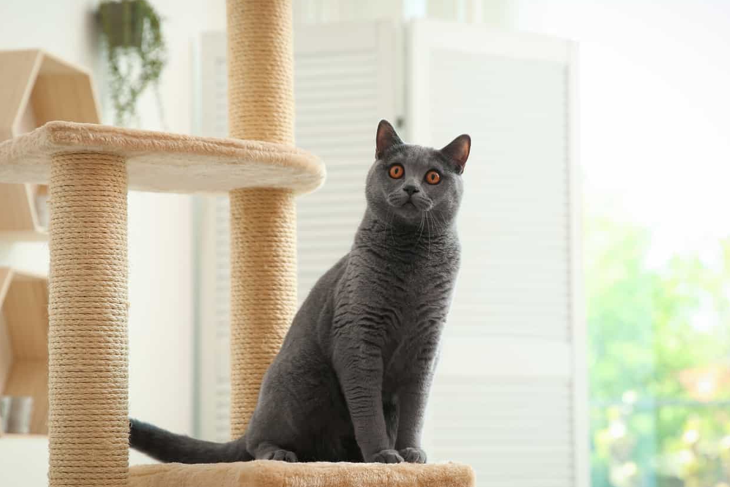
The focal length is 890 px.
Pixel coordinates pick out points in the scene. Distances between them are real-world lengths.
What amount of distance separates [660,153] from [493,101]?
2645 millimetres

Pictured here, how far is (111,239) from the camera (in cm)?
143

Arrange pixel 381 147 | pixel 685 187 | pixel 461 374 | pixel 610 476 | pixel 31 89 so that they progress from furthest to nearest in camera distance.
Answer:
pixel 685 187 → pixel 610 476 → pixel 461 374 → pixel 31 89 → pixel 381 147

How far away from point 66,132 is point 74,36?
109cm

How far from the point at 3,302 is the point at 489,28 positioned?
1.68m

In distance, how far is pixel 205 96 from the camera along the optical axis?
294cm

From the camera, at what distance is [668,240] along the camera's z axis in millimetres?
6160

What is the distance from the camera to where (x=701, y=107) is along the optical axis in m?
5.00

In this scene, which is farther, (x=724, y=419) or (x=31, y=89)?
(x=724, y=419)

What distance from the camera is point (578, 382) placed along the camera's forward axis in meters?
2.80

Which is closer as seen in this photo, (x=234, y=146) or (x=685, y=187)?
(x=234, y=146)

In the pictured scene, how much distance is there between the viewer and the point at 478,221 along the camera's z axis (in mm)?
2781

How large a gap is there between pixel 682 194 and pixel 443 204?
171 inches

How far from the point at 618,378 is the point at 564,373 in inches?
148

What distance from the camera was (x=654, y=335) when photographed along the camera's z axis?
6835mm

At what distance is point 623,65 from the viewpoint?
187 inches

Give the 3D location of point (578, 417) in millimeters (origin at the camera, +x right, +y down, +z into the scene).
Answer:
(677, 553, 2784)

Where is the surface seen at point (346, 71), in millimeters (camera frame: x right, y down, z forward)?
(-58, -550, 2850)

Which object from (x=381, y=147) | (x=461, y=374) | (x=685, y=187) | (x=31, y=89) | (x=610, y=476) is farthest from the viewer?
(x=685, y=187)

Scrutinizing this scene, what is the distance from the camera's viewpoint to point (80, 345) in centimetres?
139

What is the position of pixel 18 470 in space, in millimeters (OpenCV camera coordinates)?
(-802, 525, 2072)

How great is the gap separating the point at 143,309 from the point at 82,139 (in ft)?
4.43

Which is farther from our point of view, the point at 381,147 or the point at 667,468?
the point at 667,468
